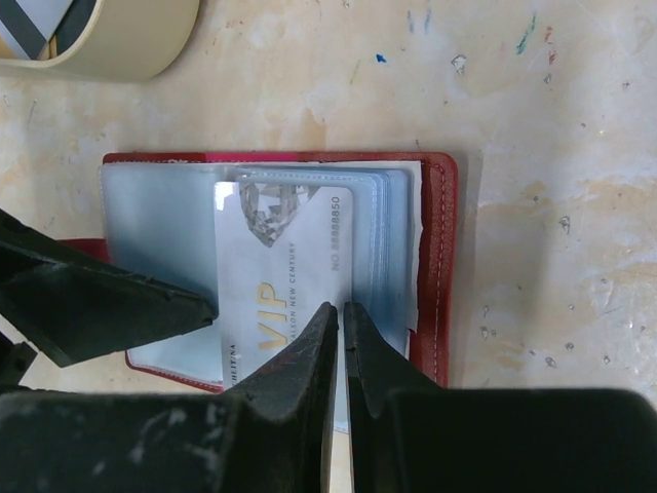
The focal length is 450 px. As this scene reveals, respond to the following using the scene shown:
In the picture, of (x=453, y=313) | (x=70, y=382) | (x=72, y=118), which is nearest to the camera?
(x=453, y=313)

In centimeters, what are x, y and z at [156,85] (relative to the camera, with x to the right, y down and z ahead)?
(-7.2, -6.8, 19.1)

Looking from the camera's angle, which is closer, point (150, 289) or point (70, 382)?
point (150, 289)

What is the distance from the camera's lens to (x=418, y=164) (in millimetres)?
136

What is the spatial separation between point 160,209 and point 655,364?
184mm

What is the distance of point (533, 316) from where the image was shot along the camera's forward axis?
0.131m

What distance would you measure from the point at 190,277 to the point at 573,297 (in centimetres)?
14.3

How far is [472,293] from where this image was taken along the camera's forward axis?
0.139m

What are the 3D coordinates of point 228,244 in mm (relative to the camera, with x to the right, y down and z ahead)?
(-36, -1, 165)

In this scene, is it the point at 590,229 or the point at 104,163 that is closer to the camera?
the point at 590,229

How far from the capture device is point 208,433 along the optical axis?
33 mm

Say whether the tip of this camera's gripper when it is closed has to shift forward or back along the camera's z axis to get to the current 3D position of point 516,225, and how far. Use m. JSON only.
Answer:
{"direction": "back", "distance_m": 0.019}

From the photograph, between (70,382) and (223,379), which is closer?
(223,379)

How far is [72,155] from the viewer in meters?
0.226

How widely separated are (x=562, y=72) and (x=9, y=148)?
0.273 meters

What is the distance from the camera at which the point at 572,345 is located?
0.127 metres

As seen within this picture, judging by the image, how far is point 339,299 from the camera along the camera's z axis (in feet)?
0.491

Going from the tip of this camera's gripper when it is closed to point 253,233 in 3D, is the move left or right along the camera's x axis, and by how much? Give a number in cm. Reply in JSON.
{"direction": "left", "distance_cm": 3.1}

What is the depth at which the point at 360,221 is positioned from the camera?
0.142 meters

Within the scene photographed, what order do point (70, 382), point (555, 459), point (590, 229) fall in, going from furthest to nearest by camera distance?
point (70, 382), point (590, 229), point (555, 459)

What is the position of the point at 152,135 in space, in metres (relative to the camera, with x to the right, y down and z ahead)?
(-0.076, -0.048, 0.197)

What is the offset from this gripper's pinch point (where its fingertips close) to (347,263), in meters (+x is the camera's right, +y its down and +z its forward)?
(0.002, -0.016, -0.003)

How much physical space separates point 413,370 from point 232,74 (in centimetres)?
13.4

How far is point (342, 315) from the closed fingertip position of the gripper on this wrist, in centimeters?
0.2

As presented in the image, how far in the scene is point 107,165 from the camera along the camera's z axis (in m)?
0.205

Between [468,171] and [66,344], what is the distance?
175mm
